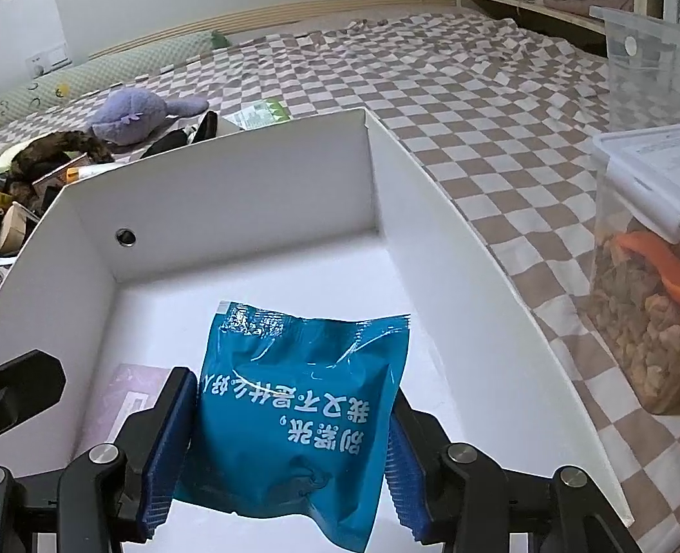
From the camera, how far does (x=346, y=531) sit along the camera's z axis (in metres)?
0.089

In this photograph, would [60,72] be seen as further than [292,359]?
Yes

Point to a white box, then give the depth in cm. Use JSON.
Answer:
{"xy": [240, 173], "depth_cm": 30.0}

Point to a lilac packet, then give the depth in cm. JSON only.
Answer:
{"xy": [132, 399], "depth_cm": 24.0}

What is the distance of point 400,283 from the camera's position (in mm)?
307

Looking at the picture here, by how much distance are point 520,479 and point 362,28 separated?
1.188m

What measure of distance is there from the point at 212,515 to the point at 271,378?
146 mm

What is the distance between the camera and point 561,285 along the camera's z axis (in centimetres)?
29.3

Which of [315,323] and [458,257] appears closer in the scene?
[315,323]

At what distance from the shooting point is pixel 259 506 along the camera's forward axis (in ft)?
0.304

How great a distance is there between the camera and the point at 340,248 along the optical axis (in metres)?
0.344

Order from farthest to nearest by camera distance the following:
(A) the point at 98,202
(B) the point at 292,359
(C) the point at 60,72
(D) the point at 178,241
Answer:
(C) the point at 60,72 > (D) the point at 178,241 > (A) the point at 98,202 > (B) the point at 292,359

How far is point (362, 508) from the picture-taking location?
3.56 inches

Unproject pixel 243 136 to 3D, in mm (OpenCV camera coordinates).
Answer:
(-71, -106, 282)

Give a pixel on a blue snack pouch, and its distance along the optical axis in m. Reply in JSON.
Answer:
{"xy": [299, 412], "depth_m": 0.095}

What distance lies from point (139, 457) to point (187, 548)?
0.157 metres

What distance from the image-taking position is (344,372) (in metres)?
0.102

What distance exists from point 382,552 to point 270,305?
0.643 ft

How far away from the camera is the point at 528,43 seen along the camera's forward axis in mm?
785

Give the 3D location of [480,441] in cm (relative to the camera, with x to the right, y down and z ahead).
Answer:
(7.8, 8.8, 19.4)
